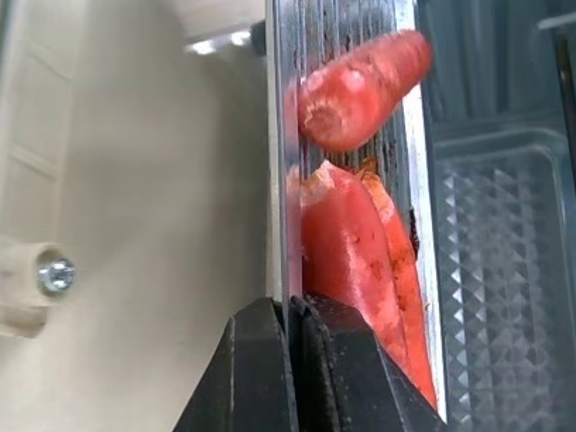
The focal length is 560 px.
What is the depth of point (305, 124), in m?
0.124
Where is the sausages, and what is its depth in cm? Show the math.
Position in the image: (353, 82)
Edges: (340, 55), (388, 119)
Size in the image = √((388 − 340)² + (119 − 55)²) = 80 px
Actual size ≈ 2.0 cm
Distance = focal length × actual size ÷ size in the image = 560 × 2.0 ÷ 80 = 14.0 cm
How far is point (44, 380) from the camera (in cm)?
16.1
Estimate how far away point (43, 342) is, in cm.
16.2
